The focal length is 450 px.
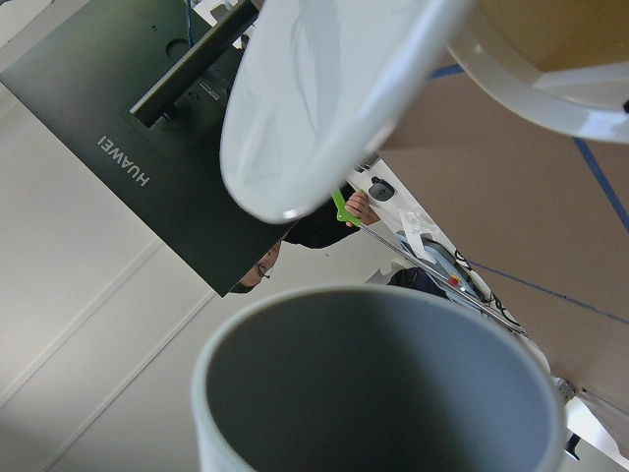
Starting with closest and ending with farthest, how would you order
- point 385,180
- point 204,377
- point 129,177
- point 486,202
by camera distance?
point 204,377
point 486,202
point 129,177
point 385,180

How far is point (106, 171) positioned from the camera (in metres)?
0.74

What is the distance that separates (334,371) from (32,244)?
260.8cm

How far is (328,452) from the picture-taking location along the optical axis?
15.8cm

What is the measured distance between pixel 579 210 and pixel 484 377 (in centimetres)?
39.2

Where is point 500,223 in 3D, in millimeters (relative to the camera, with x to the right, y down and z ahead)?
(253, -15, 622)

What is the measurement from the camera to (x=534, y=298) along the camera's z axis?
755mm

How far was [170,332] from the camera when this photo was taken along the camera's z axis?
2622mm

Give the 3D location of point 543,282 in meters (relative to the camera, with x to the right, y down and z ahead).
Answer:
(0.337, 0.071, 0.671)

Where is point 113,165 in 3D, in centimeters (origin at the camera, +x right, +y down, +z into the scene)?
(-32.9, -11.2, 73.9)

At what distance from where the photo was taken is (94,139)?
29.33 inches

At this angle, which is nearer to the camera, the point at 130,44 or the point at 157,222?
the point at 157,222

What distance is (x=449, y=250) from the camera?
1.25m

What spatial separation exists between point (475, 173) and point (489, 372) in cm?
46.4

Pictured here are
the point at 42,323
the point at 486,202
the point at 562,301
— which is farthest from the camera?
the point at 42,323

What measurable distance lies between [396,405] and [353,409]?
0.050 ft

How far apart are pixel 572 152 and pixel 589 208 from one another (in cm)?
7.9

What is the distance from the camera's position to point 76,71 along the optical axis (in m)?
0.76

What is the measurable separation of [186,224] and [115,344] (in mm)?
2138

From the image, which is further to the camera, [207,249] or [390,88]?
[207,249]

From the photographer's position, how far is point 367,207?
4.750 ft

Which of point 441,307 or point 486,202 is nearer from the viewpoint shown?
point 441,307

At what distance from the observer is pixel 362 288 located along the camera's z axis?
15.1 cm
